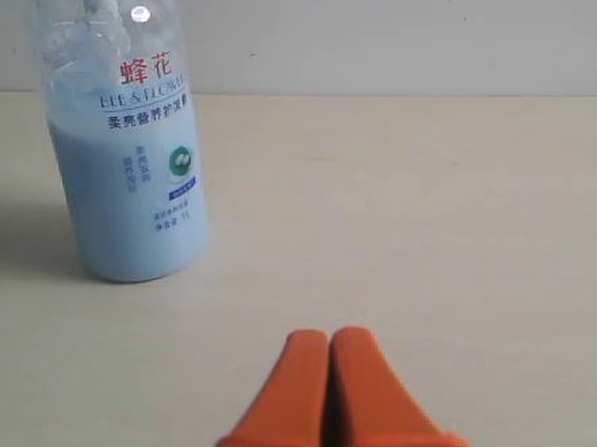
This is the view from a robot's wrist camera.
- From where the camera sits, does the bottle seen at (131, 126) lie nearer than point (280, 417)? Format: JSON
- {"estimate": false}
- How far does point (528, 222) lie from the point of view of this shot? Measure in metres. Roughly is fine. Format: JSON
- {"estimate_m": 0.48}
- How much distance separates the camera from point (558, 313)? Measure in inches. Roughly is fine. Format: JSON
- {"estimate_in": 16}
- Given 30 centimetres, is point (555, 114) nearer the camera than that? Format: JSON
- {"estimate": false}
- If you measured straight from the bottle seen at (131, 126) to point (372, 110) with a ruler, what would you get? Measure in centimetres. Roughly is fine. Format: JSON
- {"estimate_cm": 32}
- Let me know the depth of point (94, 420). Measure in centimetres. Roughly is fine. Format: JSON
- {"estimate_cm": 34}
